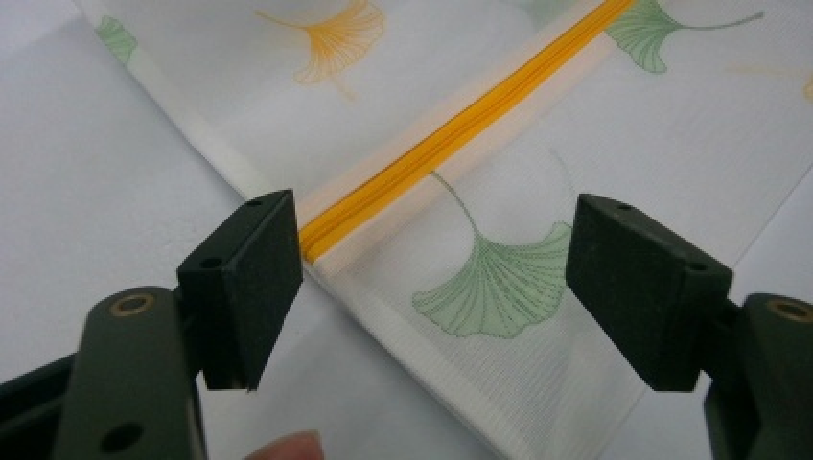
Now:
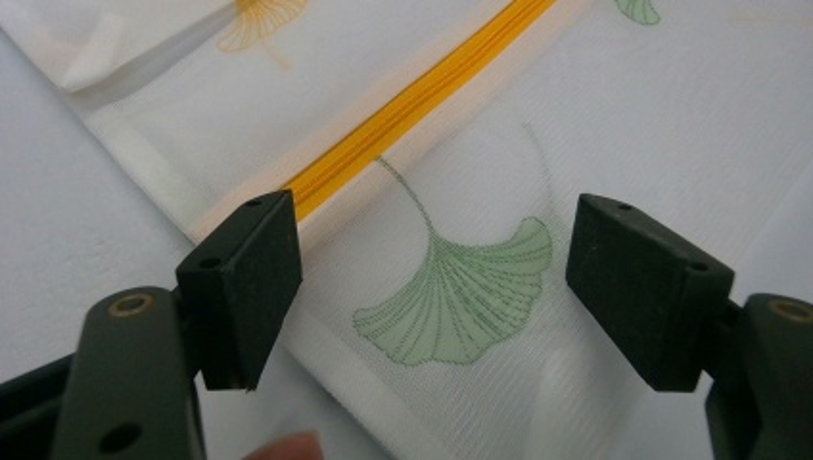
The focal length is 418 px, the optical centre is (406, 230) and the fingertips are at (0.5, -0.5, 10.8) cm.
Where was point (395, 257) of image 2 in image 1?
[446, 252]
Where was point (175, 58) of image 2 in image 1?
[258, 86]
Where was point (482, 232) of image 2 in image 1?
[519, 234]
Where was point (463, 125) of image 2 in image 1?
[501, 148]
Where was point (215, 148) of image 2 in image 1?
[294, 160]
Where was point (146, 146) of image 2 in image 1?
[236, 156]
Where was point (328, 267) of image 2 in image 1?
[390, 258]
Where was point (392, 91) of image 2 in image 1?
[442, 119]
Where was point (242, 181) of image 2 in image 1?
[317, 186]
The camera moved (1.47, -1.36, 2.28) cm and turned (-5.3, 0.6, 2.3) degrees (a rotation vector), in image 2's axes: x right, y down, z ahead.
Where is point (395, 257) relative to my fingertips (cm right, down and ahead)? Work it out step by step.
In image 1: (446, 252)
Lens distortion: small
With the camera's turn undone = (446, 252) rotated by (5.3, -0.6, -2.3) degrees = (442, 212)
Shift in x = 442 - 395 = 47 px
Pixels from centre = 442 - 406 = 36 px
Depth = (focal length * move right - pixels from centre * move ahead) / shift = (418 * 1.47 - 36 * 2.28) / 47 = (614.46 - 82.08) / 47 = 532.38 / 47 = 11.3 cm
Right of the camera = (x - centre x) * depth / focal length = (395 - 406) * 11.3 / 418 = -0.3 cm
Down from the camera = (y - centre y) * depth / focal length = (257 - 230) * 11.3 / 418 = 0.7 cm
From the fingertips = (right, down, depth) - fingertips = (-0.3, 0.7, 11.3) - (0.5, -0.5, 10.8) = (-0.8, 1.2, 0.5) cm
Is that point where the fingertips would close? maybe
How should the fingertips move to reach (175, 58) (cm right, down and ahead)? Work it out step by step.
In image 1: (258, 86)
Lens distortion: small
With the camera's turn undone = (258, 86) rotated by (5.3, -0.6, -2.3) degrees = (241, 47)
Shift in x = 241 - 175 = 66 px
Pixels from centre = 241 - 406 = -165 px
Depth = (focal length * move right - pixels from centre * move ahead) / shift = (418 * 1.47 - (-165) * 2.28) / 66 = (614.46 - (-376.2)) / 66 = 990.66 / 66 = 15.0 cm
Right of the camera = (x - centre x) * depth / focal length = (175 - 406) * 15.0 / 418 = -8.3 cm
Down from the camera = (y - centre y) * depth / focal length = (58 - 230) * 15.0 / 418 = -6.2 cm
From the fingertips = (right, down, depth) - fingertips = (-8.3, -6.2, 15.0) - (0.5, -0.5, 10.8) = (-8.8, -5.7, 4.2) cm
Is that point where the fingertips would close? no
